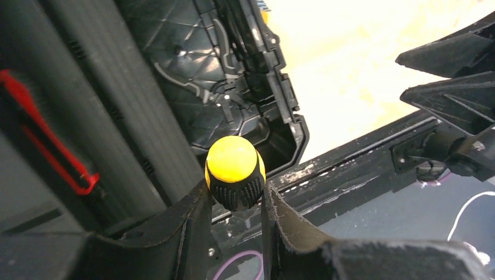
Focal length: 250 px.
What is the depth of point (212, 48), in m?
0.391
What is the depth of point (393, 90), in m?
0.503
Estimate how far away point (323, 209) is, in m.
0.527
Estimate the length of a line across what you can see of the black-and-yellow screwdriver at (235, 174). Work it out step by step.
True span ~ 3.9 cm
Edges: (224, 137), (246, 209)
Span in pixels = sqrt((246 - 224)**2 + (209 - 137)**2) = 75 px
